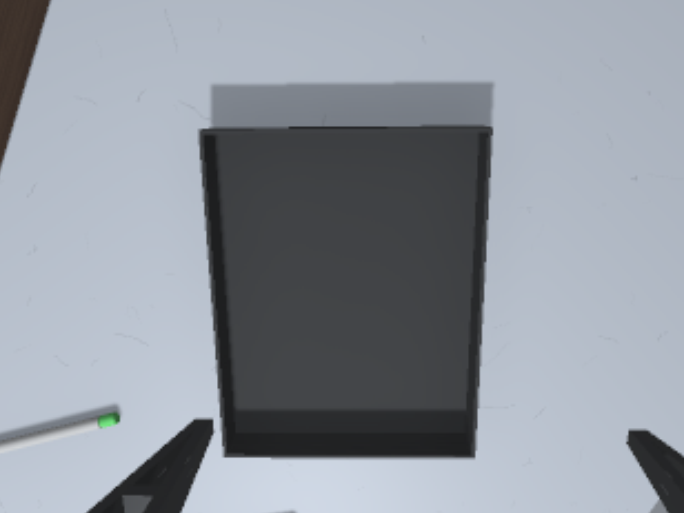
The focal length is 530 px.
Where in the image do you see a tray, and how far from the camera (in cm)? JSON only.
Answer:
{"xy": [347, 287], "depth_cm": 36.6}

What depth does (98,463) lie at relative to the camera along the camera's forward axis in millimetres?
418

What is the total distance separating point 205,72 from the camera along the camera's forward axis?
1.093 feet

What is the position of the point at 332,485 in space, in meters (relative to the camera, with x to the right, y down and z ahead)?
(-0.007, 0.174, 0.415)

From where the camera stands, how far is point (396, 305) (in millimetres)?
368

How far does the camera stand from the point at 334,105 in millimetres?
335

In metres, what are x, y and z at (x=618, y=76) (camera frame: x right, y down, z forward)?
(0.173, -0.113, 0.323)

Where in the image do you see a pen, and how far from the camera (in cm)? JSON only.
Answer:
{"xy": [43, 436], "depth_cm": 40.3}

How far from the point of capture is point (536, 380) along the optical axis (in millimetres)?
383

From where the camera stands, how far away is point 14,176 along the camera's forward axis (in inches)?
14.07

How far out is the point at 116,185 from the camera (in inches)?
14.02

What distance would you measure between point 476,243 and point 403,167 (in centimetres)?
6.9

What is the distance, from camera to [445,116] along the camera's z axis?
0.334 metres
